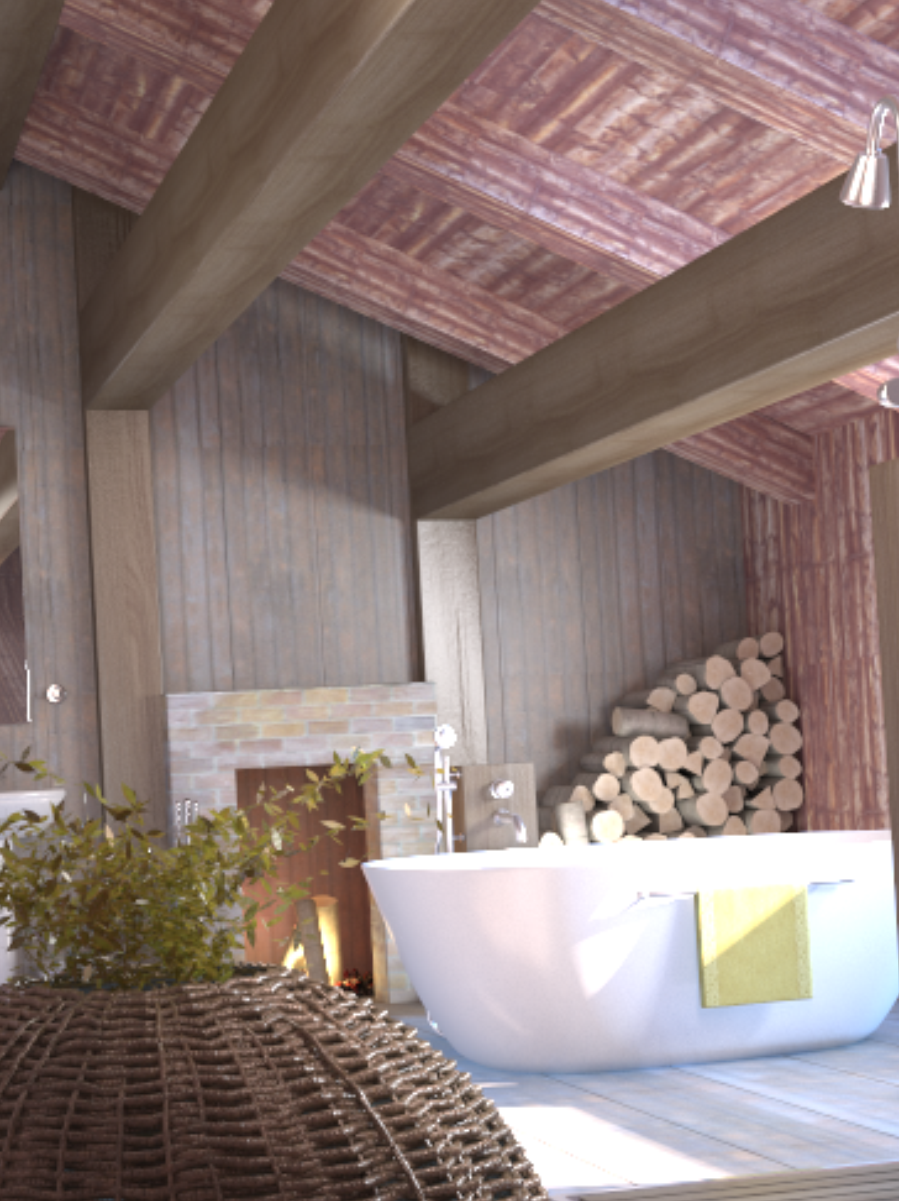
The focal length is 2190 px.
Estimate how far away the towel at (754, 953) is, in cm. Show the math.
Edges: (754, 886), (754, 1004)
Actual span: about 35.2 cm
Span in the image = 1004 - 886 = 118 px
Depth = focal length * actual span / span in the image = 2190 * 35.2 / 118 = 653.3 cm
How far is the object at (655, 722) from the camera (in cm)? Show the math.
Edges: (611, 720), (689, 726)
Actual span: about 32.7 cm
Span in the image = sqrt((689 - 611)^2 + (726 - 720)^2) = 78 px
Depth = focal length * actual span / span in the image = 2190 * 32.7 / 78 = 918.1 cm
